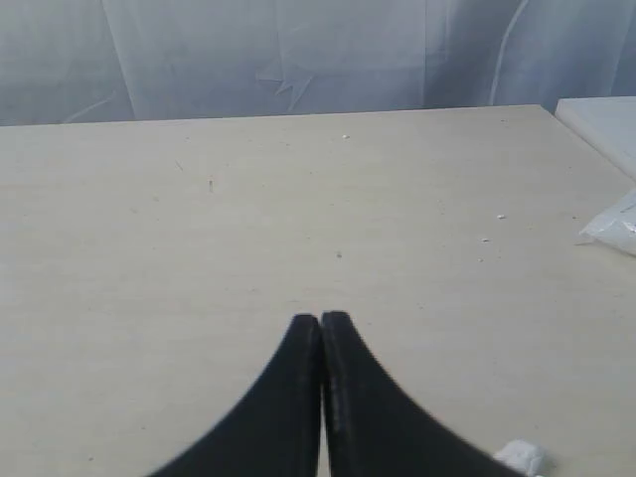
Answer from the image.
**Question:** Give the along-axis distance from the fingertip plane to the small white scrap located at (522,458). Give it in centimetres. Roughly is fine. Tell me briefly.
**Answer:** Around 10 cm to go.

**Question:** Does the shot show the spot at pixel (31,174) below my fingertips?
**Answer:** No.

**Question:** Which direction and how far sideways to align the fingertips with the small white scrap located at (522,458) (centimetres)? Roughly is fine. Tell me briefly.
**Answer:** Estimate: 11 cm to the right.

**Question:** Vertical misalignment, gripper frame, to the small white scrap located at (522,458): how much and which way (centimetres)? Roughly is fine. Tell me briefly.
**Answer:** Roughly 14 cm down.

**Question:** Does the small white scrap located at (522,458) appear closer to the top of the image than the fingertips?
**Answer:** No.

